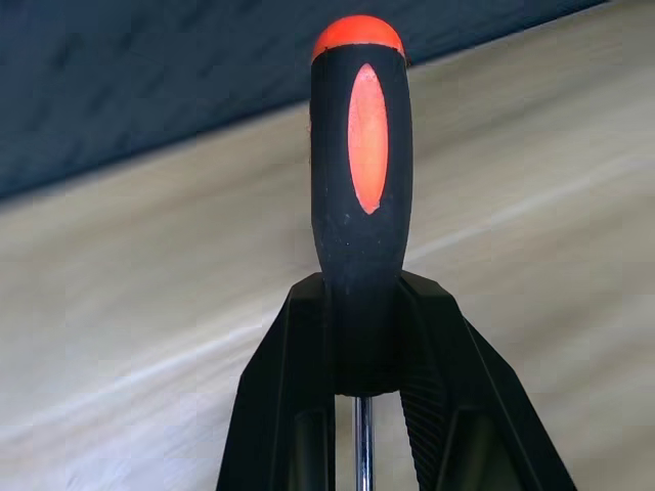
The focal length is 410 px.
Check whether the distance from the camera to pixel x=224, y=182 is below 40 centimetres. Answer: yep
What's the range from the camera to pixel x=85, y=454? No need to be exact. Answer: 17 centimetres
Seen from the camera, which is farther off, pixel x=489, y=117 or pixel x=203, y=54? Answer: pixel x=489, y=117
Is pixel x=610, y=348 less than 7.4 centimetres out from the lens? Answer: nope
